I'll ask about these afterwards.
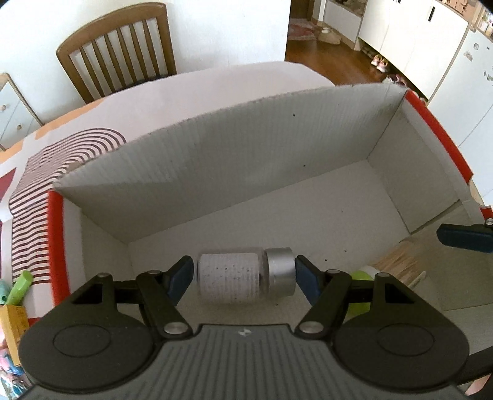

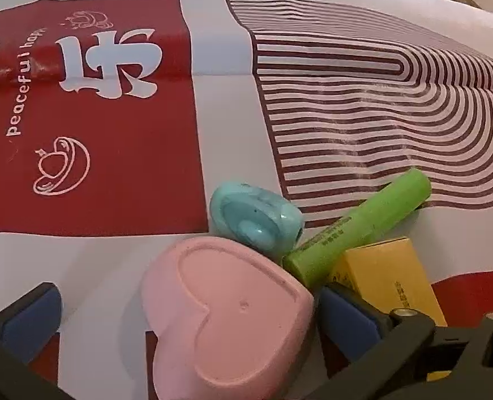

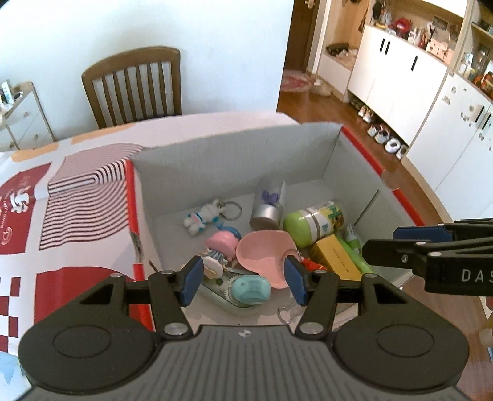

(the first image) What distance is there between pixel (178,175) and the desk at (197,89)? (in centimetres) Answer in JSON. {"result_cm": 20.1}
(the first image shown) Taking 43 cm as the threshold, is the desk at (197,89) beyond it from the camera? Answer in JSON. {"result": false}
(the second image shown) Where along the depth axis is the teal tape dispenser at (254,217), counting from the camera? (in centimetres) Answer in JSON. {"result_cm": 16.7}
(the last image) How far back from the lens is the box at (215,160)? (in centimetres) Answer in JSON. {"result_cm": 27.1}
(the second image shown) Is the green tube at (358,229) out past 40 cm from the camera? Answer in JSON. {"result": false}
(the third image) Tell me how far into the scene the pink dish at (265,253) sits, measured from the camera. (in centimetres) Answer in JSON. {"result_cm": 27.0}
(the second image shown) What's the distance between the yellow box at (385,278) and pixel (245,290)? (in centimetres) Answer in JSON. {"result_cm": 5.1}
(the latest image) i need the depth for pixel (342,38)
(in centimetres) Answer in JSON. {"result_cm": 211.3}
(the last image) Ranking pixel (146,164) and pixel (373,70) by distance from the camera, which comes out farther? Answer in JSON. {"result": "pixel (373,70)"}
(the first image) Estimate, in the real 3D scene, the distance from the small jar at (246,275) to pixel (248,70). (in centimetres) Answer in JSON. {"result_cm": 30.4}
